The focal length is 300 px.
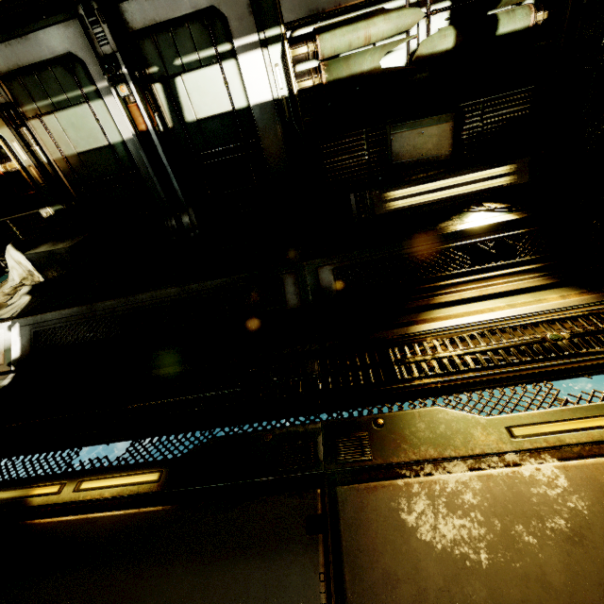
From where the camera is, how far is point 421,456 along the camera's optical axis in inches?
69.4

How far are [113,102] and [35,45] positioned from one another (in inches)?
35.6

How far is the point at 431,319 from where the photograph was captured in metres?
2.70

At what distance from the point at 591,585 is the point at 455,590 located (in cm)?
54

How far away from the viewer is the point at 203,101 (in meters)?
3.89

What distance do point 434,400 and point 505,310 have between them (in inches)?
43.5

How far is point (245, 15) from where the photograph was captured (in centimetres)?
340

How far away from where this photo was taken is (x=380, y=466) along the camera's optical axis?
5.80 ft

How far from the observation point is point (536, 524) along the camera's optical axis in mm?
1447

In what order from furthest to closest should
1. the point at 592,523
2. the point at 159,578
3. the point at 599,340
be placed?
the point at 599,340 > the point at 159,578 > the point at 592,523

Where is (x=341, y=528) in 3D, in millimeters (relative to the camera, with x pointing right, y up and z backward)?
(209, -1205, -1609)

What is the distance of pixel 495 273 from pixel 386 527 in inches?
94.5

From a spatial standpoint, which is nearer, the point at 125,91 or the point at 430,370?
the point at 430,370

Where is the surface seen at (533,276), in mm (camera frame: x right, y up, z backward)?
(2162, 242, -2818)

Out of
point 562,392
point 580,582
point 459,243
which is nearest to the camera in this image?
point 580,582

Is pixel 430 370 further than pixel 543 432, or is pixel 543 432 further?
pixel 430 370

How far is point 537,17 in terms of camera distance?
3434mm

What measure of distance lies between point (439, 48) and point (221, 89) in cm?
267

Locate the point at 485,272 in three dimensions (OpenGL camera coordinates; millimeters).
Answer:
(1756, 284, -2889)

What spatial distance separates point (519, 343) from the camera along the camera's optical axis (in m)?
2.27

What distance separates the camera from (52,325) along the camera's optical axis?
11.6 feet

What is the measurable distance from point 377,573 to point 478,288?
7.93ft

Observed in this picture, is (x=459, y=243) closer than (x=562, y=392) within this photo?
Yes
